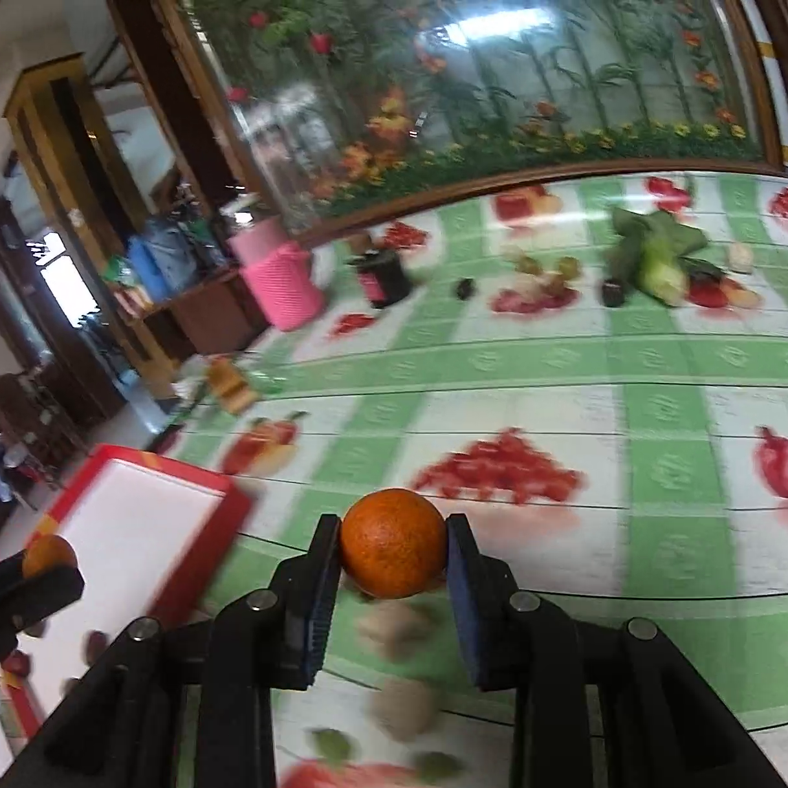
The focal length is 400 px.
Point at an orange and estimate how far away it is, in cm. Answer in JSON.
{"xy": [393, 532], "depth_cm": 10.3}
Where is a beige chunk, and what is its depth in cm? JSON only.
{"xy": [403, 708], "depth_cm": 13.3}
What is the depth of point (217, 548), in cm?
22.8
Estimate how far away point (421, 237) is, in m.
0.511
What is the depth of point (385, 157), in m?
1.062
